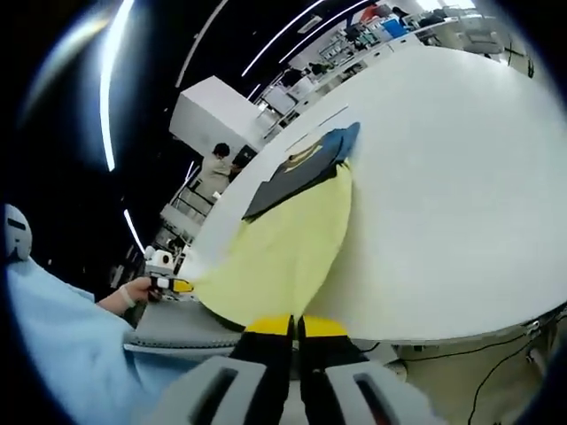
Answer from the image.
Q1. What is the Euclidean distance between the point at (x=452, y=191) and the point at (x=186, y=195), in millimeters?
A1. 6498 millimeters

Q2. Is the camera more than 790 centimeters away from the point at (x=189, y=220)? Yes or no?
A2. no

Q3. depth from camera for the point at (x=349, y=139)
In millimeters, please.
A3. 300 millimeters

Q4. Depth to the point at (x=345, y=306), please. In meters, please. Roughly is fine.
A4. 0.14 meters

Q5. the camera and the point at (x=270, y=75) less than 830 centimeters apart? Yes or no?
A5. yes

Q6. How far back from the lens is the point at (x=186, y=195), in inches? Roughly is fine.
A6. 212 inches

